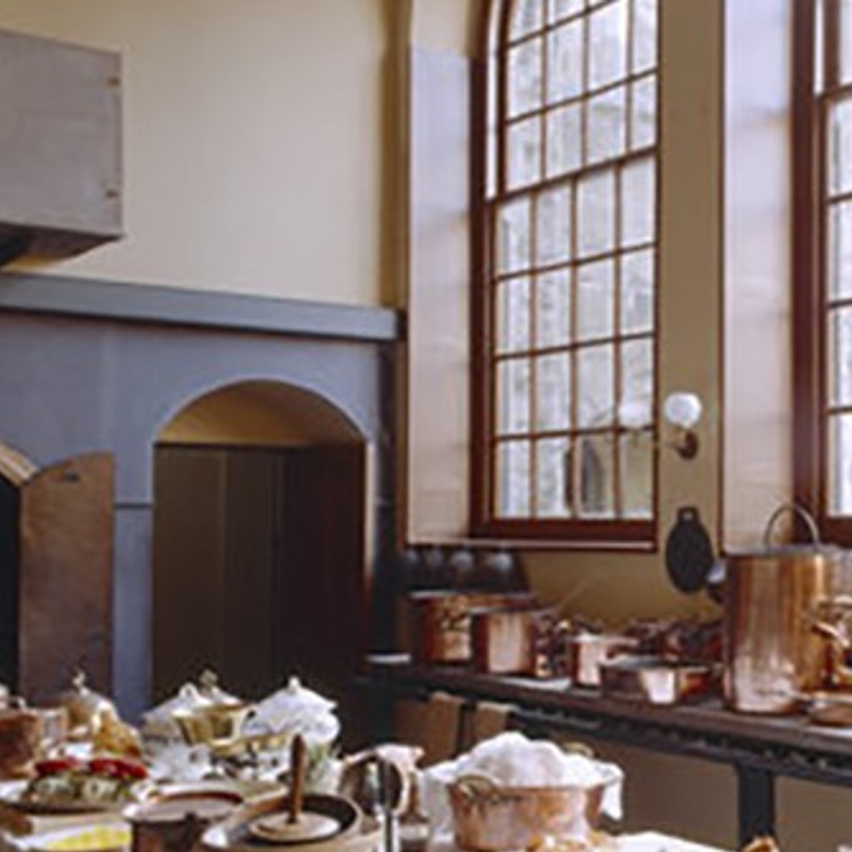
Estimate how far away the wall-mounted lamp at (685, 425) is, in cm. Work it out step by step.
Edges: (687, 391), (681, 459)
True size parallel to the image plane ≈ 27.0 cm
Apparent size = √((687 - 681)² + (459 - 391)²) = 68 px
Focal length ≈ 1500 px
Depth = focal length · true size / apparent size = 1500 · 27.0 / 68 = 595.6 cm
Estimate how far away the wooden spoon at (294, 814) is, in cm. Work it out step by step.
Edges: (295, 734), (295, 844)
True size parallel to the image plane ≈ 18.0 cm
Apparent size = 844 - 734 = 110 px
Depth = focal length · true size / apparent size = 1500 · 18.0 / 110 = 245.5 cm
